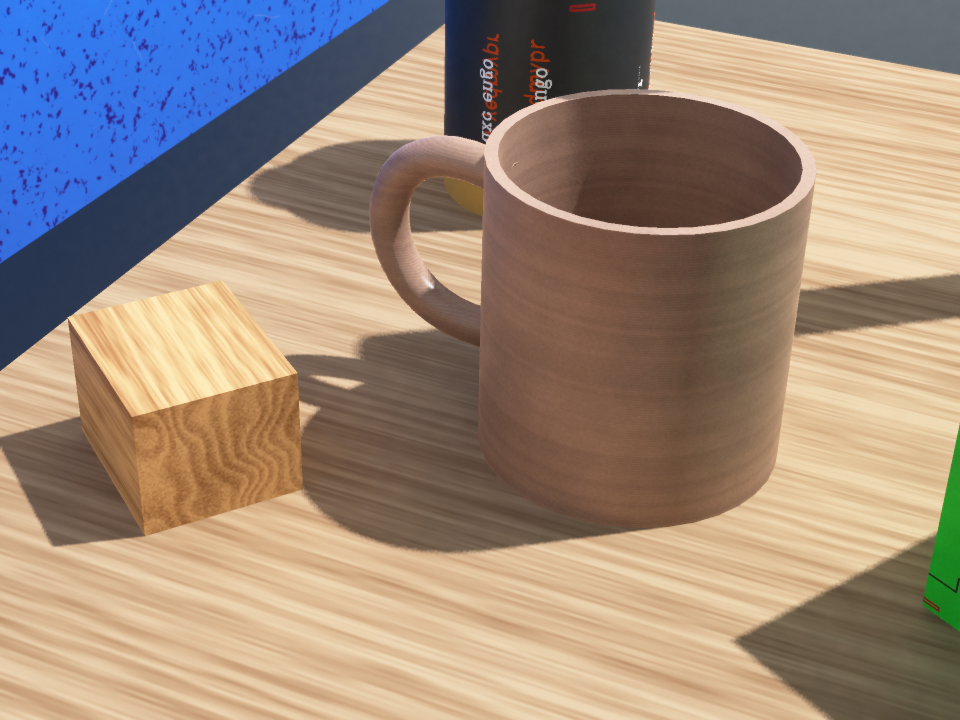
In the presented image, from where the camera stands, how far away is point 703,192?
418 mm

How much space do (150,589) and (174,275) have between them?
0.137 metres

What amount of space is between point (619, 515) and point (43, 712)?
0.437ft

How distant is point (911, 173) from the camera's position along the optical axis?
548mm

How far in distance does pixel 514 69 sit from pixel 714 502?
155 millimetres

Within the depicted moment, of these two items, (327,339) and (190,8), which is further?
(190,8)

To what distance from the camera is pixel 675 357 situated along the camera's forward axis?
0.366 m

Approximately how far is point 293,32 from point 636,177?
0.631 meters

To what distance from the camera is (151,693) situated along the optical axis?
34.3cm

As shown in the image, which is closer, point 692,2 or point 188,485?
point 188,485

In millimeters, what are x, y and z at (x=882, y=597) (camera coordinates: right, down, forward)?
(87, 52, 372)

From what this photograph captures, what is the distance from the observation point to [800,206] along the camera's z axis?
36.5 cm

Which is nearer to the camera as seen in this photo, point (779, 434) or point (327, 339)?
point (779, 434)

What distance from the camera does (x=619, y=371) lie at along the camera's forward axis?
36.9 centimetres

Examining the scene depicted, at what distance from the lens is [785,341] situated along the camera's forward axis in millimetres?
385

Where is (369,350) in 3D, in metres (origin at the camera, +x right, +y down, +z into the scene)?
(-0.029, -0.003, 0.453)

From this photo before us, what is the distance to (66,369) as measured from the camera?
44.2 centimetres
